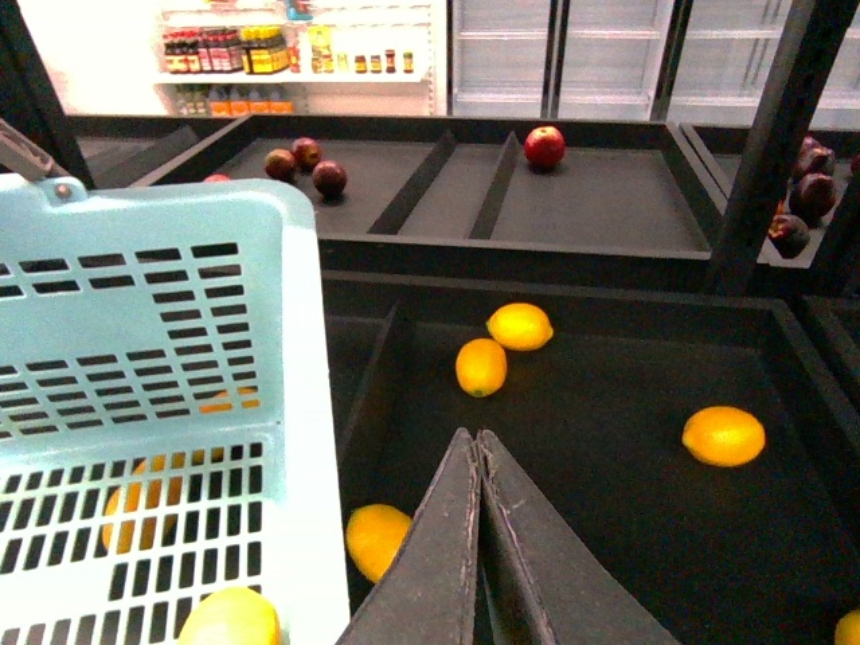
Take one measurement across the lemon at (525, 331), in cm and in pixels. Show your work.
Actual size ≈ 8.0 cm
Opposite edges: (501, 307), (541, 347)
Apparent size = √((541 − 501)² + (347 − 307)²) = 57 px
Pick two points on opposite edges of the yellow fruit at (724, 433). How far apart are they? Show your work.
Actual size ≈ 6.6 cm
Opposite edges: (724, 406), (724, 465)
Apparent size = 465 − 406 = 59 px
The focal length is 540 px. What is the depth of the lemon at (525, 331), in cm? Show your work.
Depth = focal length × actual size / apparent size = 540 × 8.0 / 57 = 75.8 cm
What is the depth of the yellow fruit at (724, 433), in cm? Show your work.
Depth = focal length × actual size / apparent size = 540 × 6.6 / 59 = 60.4 cm
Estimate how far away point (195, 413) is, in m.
0.388
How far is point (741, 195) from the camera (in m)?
0.689
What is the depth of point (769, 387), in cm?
70.5
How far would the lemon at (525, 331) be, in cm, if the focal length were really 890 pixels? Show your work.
Depth = focal length × actual size / apparent size = 890 × 8.0 / 57 = 124.9 cm
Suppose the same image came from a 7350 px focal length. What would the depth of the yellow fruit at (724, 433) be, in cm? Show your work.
Depth = focal length × actual size / apparent size = 7350 × 6.6 / 59 = 822.2 cm
